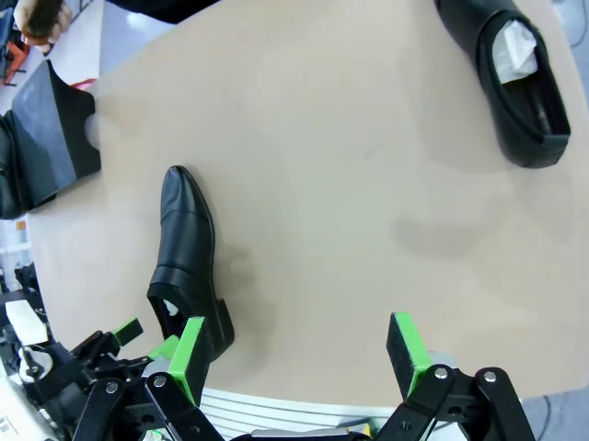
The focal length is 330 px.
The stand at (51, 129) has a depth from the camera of 48.2cm.
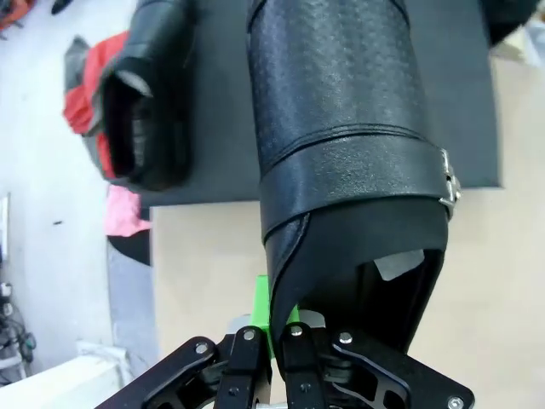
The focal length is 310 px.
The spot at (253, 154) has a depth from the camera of 32.9cm.
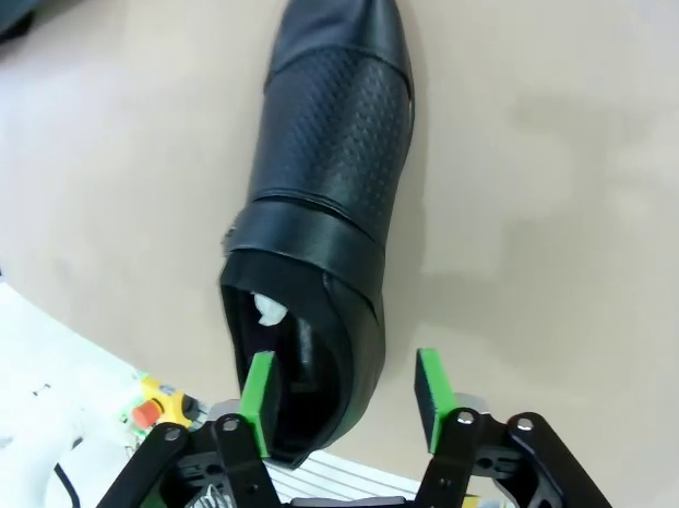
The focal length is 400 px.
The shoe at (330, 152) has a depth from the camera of 16.5cm.
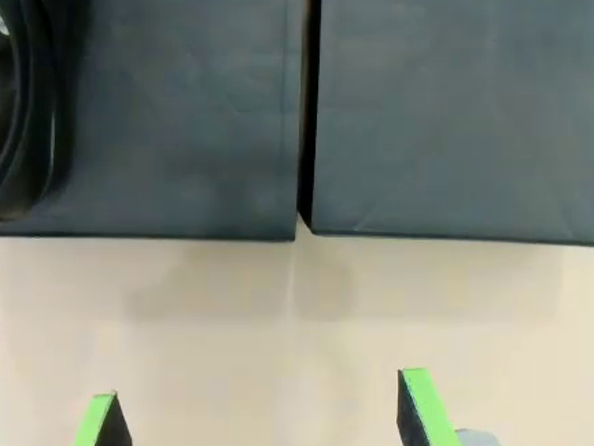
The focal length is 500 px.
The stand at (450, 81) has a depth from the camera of 28.5cm.
